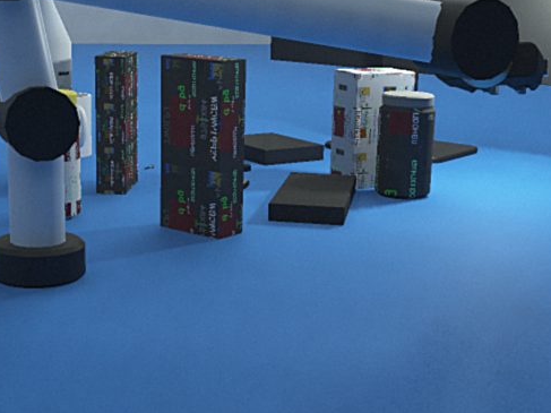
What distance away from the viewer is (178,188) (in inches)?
45.70

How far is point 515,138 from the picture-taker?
193.4 cm

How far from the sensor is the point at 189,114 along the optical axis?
44.62 inches

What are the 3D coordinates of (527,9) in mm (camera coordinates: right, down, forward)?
(383, -298, 1590)

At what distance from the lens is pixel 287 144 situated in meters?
1.635

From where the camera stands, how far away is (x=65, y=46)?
1.367 m

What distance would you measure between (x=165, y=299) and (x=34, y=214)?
0.470 ft

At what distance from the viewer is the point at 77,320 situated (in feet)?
2.825

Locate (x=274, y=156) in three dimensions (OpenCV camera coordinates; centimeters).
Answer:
(-0.2, -7.6, 158.8)

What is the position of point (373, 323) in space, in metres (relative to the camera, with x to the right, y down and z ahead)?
(0.083, 0.098, 0.878)

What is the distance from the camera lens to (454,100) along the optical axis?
2515 millimetres

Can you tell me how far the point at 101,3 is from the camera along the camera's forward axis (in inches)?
35.14

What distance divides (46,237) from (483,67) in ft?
1.365

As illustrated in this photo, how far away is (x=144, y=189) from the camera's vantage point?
4.545ft
